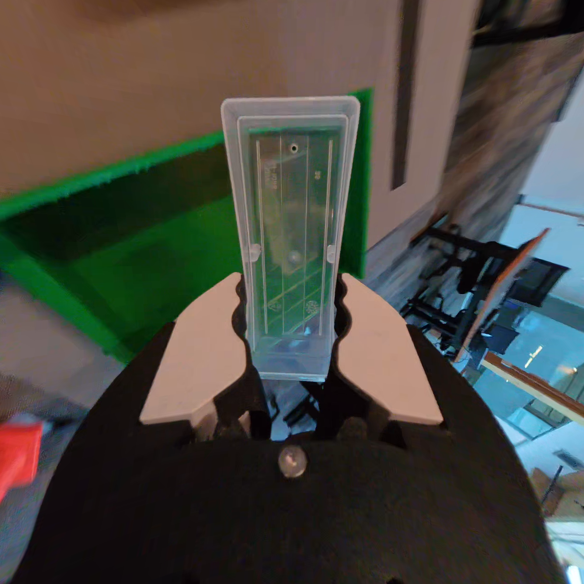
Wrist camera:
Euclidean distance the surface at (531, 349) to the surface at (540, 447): 212.0 cm
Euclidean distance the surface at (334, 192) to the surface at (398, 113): 37.5 cm
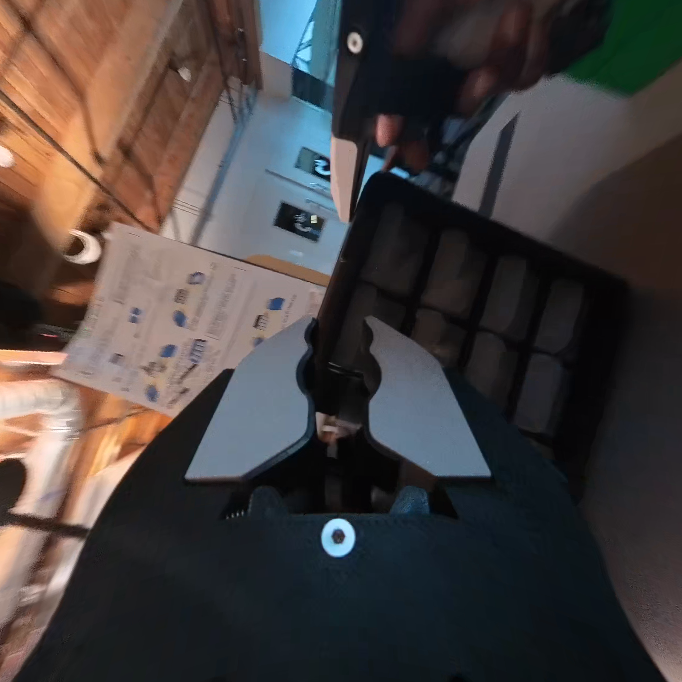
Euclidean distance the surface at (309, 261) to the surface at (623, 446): 489.1 cm
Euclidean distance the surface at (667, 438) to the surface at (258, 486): 23.6 cm
